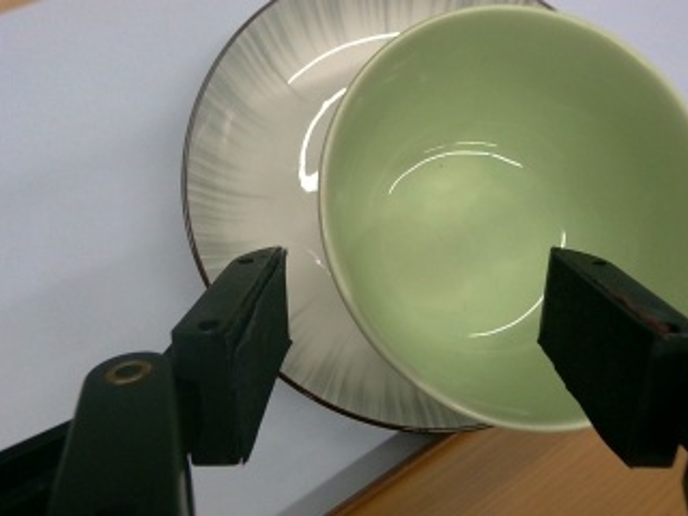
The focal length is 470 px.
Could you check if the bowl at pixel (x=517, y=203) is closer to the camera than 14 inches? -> Yes
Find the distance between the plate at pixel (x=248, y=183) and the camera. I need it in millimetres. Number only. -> 183
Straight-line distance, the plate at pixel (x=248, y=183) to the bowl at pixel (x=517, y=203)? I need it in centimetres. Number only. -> 11.1
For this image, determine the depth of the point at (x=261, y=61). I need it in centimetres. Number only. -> 18.1
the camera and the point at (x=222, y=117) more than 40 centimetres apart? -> No
